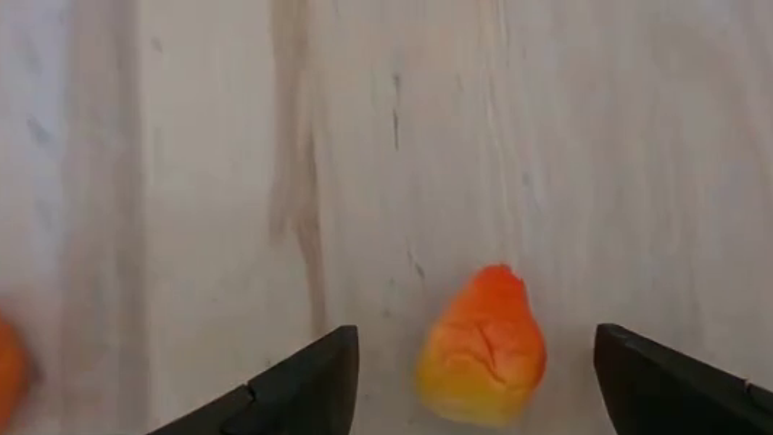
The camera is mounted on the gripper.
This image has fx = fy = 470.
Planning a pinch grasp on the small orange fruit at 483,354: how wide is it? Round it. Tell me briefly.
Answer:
roughly 2 cm
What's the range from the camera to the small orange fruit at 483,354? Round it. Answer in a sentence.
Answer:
That's 9 cm.
